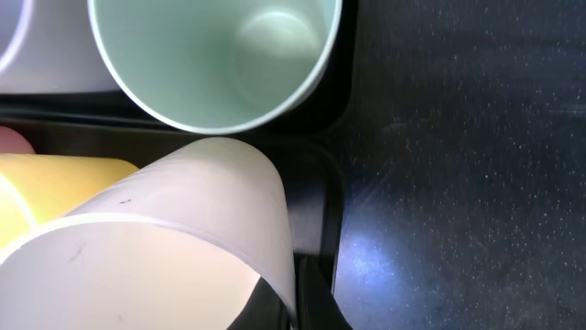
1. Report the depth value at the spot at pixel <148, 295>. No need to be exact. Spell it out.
ten centimetres
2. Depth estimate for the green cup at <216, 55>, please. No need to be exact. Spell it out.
fifteen centimetres
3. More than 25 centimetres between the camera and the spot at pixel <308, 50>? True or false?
false
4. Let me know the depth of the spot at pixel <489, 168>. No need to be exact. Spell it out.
fifteen centimetres
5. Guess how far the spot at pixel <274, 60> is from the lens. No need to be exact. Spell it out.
sixteen centimetres
